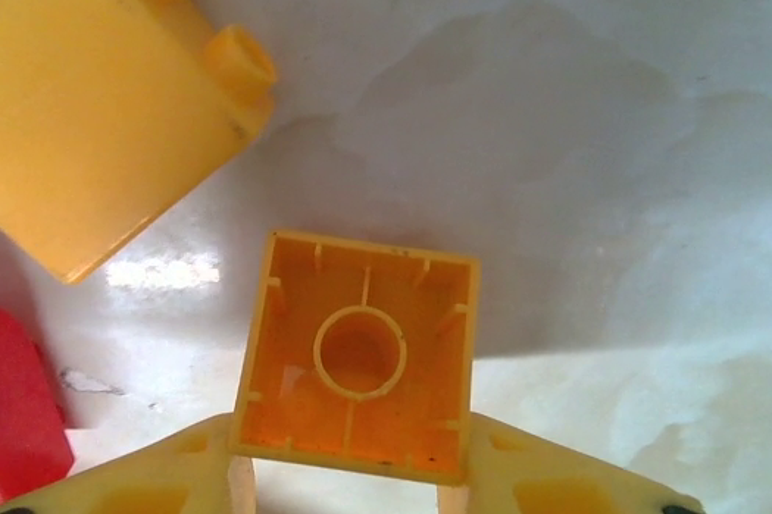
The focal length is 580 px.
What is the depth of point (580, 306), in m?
0.098
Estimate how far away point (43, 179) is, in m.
0.076
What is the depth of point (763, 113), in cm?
8.1
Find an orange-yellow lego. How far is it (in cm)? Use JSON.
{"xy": [359, 362], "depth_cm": 9.2}
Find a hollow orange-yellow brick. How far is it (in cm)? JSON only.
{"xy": [91, 97], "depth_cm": 7.1}
